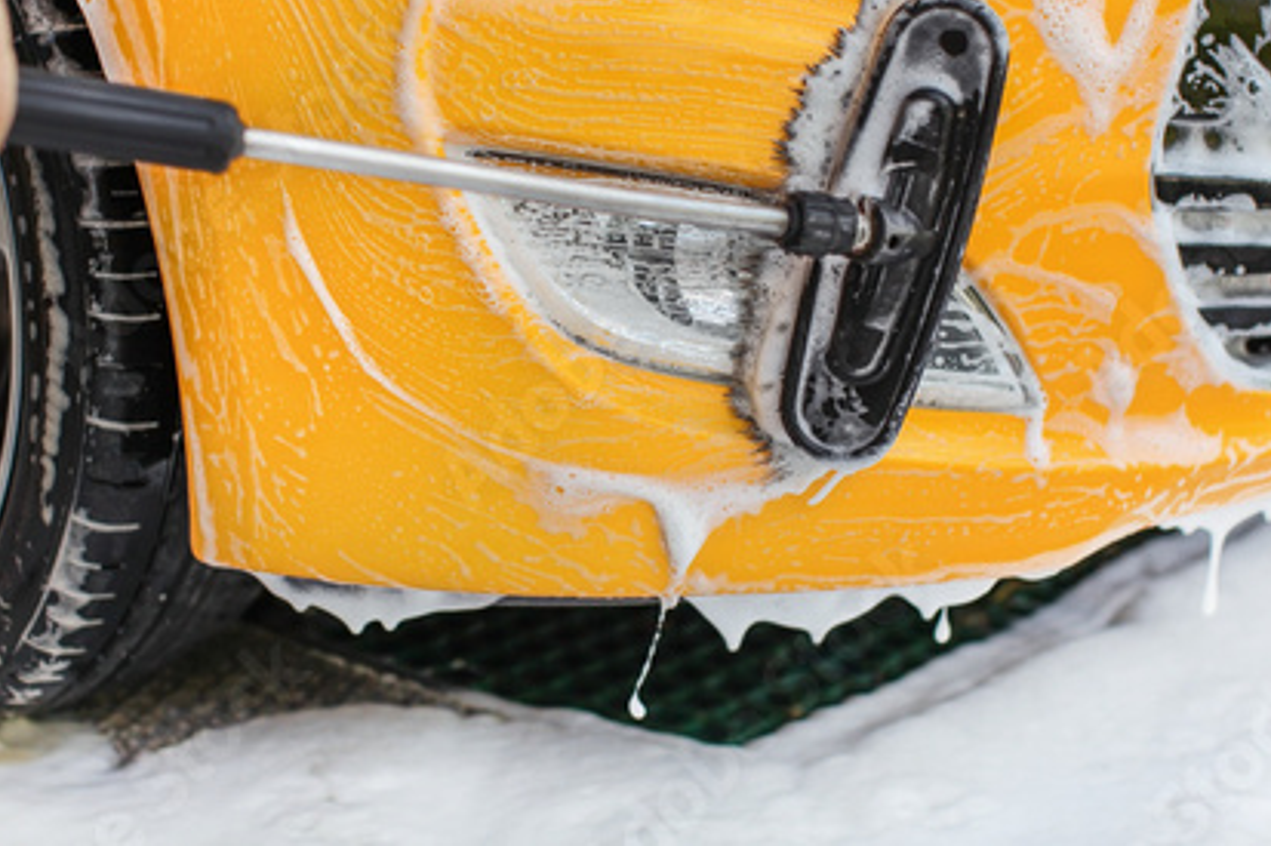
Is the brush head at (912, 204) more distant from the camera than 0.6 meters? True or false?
true
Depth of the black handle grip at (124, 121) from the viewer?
roughly 1.04 meters
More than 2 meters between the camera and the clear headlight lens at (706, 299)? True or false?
false
